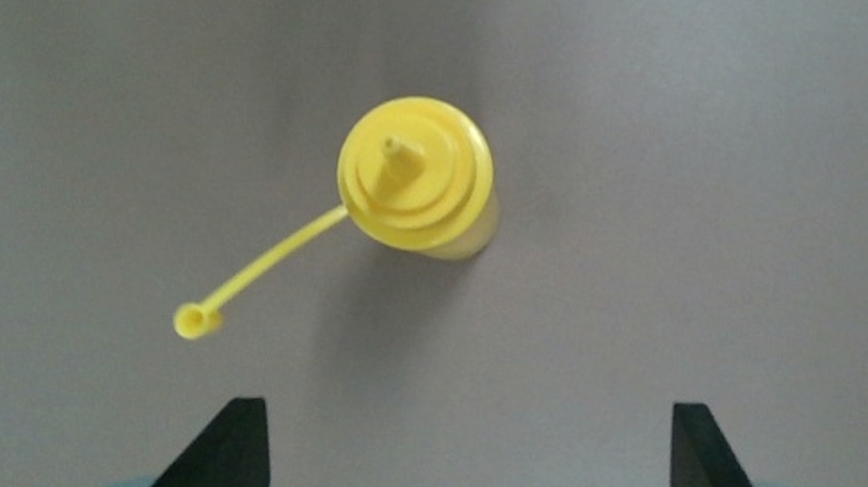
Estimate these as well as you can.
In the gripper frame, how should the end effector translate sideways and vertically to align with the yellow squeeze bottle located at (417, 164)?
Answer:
Shift 0.8 inches to the left and 2.2 inches up.
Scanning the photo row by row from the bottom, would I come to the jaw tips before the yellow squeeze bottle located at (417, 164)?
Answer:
Yes.
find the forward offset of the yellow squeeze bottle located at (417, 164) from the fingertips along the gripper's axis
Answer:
1.7 inches in the pointing direction.
